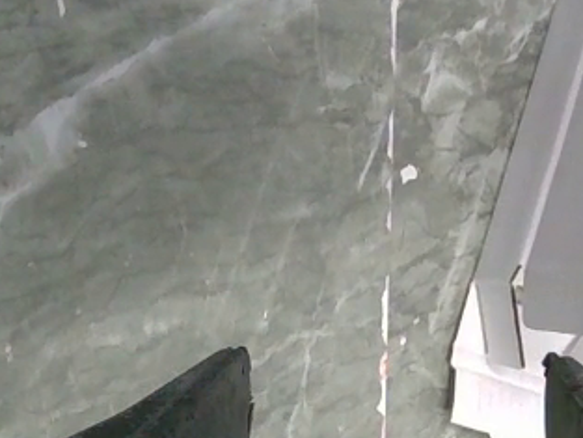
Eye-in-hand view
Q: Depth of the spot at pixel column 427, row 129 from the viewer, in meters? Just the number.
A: 0.292
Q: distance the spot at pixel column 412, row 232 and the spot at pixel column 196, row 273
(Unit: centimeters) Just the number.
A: 8.5
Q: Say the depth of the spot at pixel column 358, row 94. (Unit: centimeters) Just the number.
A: 27.6
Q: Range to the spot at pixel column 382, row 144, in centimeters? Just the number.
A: 28.2
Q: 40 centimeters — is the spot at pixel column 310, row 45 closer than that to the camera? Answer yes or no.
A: Yes.
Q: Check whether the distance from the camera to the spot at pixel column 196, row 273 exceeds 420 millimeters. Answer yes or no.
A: No.
